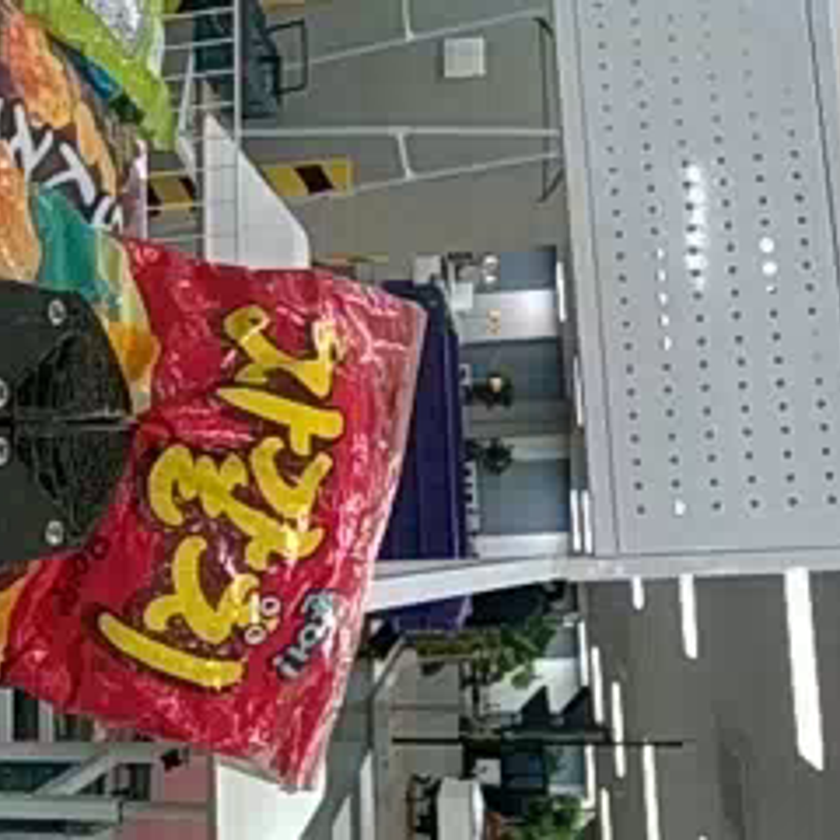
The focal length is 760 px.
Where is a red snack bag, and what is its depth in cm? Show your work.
Location: (187, 628)
Edges: (151, 734), (302, 272)
Size in pixels = √((302 - 151)² + (734 - 272)²) = 486 px
Physical size ≈ 15.5 cm
Depth = focal length × physical size / size in pixels = 760 × 15.5 / 486 = 24.2 cm
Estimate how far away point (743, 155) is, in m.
0.536
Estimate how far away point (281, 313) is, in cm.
25.0
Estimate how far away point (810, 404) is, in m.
0.520
